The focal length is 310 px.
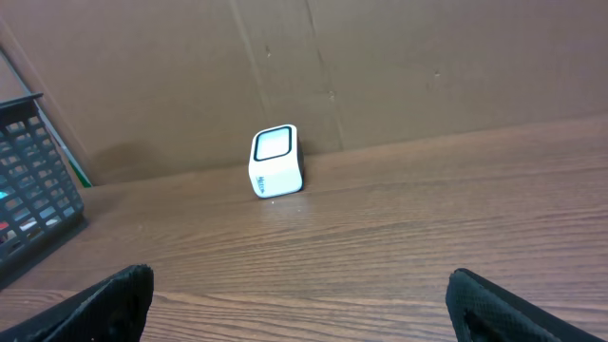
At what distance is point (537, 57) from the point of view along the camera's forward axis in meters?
0.479

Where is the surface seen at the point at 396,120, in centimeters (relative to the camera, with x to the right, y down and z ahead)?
(18.2, -9.5, 58.9)

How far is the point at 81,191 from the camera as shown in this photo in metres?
0.923

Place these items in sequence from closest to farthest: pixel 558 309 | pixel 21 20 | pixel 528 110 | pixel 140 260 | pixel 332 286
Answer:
pixel 558 309, pixel 332 286, pixel 140 260, pixel 528 110, pixel 21 20

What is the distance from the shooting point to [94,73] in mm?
750

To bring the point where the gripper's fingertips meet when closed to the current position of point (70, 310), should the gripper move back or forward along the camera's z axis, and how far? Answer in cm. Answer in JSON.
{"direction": "back", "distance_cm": 3.0}

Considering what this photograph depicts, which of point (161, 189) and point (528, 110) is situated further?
point (161, 189)

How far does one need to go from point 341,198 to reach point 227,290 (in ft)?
0.704

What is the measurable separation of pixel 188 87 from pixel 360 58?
0.385 m

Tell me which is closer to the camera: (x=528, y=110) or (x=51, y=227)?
(x=528, y=110)

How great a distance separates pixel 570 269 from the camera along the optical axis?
271 millimetres

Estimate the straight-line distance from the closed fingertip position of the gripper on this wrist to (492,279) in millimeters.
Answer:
268

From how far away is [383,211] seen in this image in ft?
1.388

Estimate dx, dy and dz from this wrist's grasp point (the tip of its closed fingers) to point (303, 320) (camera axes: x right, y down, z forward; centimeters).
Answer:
(0.2, 11.4, 20.7)

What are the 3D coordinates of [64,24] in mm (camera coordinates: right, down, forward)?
(-550, -338, 708)

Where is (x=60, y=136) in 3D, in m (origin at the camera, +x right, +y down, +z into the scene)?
(-0.709, -0.098, 0.898)

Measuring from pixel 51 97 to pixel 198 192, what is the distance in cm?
54.6

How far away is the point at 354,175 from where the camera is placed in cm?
53.9

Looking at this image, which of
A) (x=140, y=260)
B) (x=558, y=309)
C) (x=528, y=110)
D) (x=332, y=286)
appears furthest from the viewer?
(x=528, y=110)

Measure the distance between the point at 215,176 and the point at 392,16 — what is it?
496 mm

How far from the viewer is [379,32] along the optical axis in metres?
0.526

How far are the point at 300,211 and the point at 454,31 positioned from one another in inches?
14.97

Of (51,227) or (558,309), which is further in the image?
(51,227)

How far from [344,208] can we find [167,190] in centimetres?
47.0

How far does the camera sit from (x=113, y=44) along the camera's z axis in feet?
2.279

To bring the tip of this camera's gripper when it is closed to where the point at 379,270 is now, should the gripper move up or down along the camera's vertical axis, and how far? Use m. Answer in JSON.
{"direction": "down", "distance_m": 0.074}

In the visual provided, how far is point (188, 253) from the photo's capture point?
0.466 m
